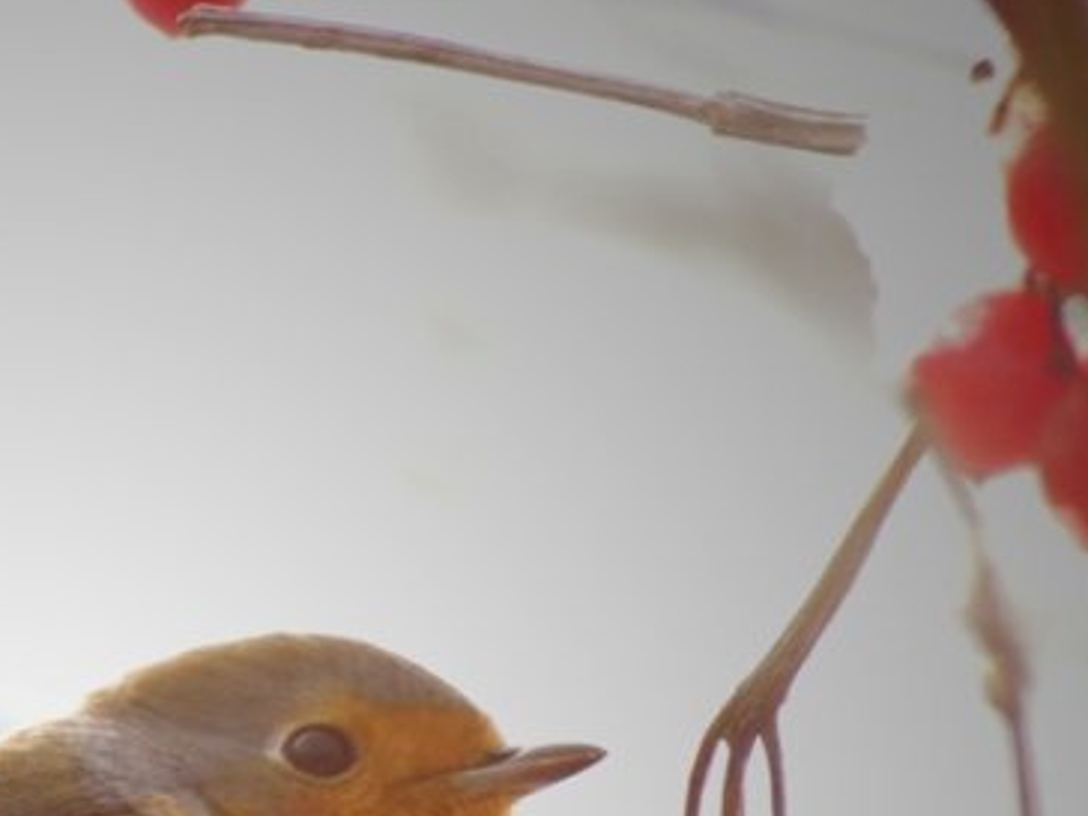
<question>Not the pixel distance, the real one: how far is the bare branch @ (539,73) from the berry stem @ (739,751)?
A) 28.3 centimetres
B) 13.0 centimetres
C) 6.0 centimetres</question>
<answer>C</answer>
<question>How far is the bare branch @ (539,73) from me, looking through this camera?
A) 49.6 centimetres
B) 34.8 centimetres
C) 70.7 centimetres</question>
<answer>B</answer>
